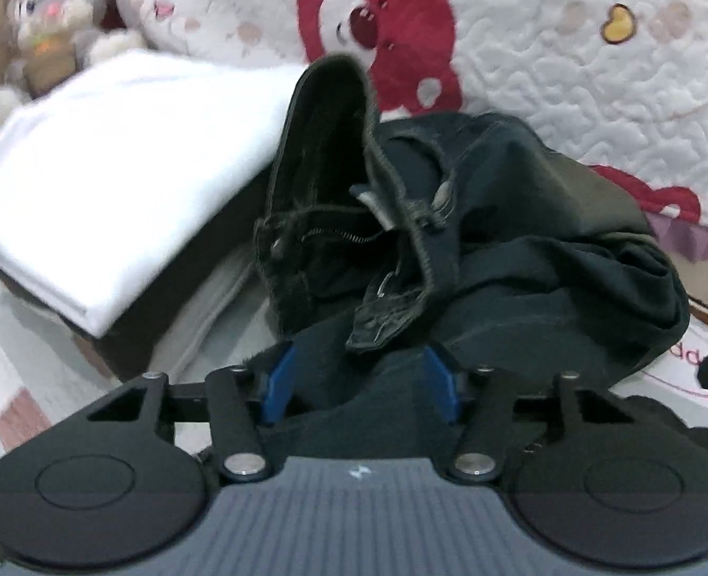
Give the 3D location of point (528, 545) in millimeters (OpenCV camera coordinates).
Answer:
(24, 36, 42)

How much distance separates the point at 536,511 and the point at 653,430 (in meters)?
0.037

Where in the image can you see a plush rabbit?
(54, 14)

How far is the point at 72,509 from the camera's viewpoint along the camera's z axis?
0.043m

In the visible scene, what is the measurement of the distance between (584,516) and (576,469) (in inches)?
0.47

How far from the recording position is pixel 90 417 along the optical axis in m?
0.073

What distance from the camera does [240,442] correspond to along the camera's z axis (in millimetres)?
70

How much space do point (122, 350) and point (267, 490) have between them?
0.173 meters

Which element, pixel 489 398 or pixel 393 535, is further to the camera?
pixel 489 398

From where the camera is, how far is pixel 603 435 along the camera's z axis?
63 mm

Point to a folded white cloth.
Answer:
(106, 187)

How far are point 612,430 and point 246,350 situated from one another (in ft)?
0.925

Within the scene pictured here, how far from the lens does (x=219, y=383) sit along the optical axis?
3.75 inches

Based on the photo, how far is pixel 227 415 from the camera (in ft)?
0.265

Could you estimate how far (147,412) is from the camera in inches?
3.04

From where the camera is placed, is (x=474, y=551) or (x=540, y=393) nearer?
(x=474, y=551)

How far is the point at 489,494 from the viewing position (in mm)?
54

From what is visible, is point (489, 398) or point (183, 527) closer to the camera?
point (183, 527)

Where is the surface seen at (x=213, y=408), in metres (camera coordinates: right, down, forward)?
(-0.032, 0.028, 0.083)
